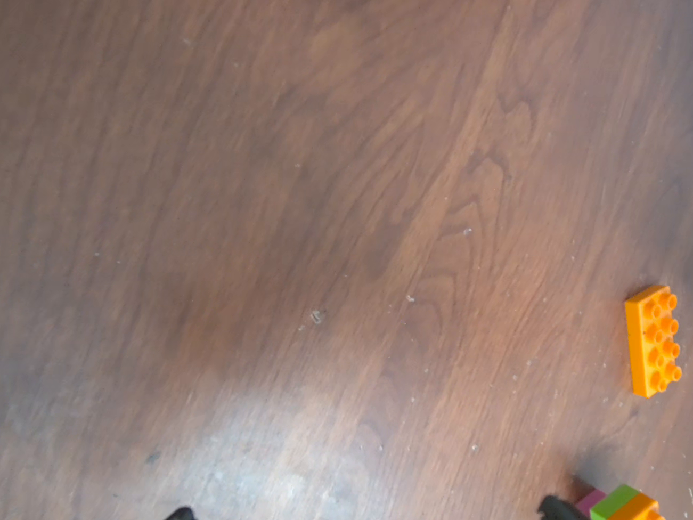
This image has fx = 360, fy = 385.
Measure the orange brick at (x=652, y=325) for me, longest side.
close to 2.6 in
